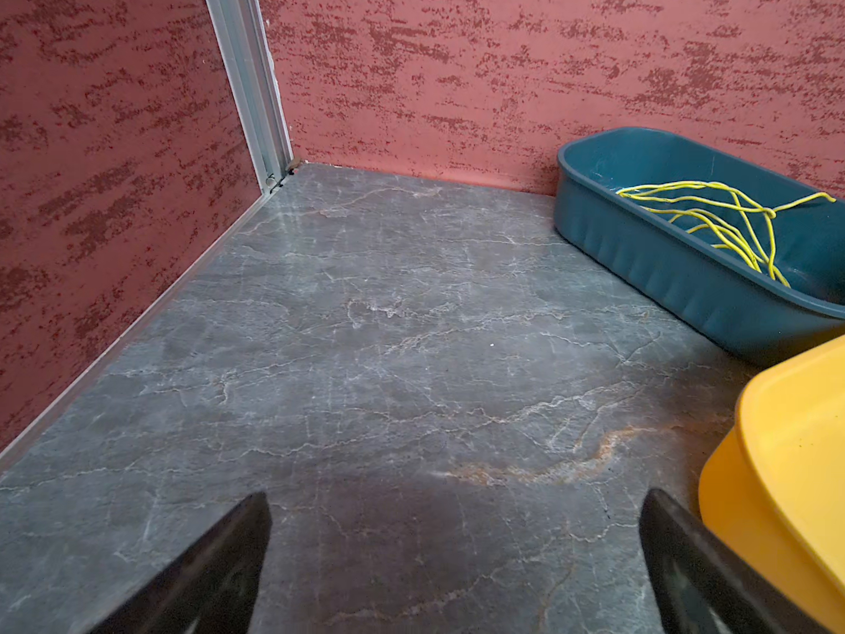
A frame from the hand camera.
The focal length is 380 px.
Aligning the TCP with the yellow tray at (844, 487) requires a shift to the right.
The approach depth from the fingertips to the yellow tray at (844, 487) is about 0.072 metres.
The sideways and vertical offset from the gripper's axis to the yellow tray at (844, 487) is 0.210 metres to the right and 0.086 metres down.
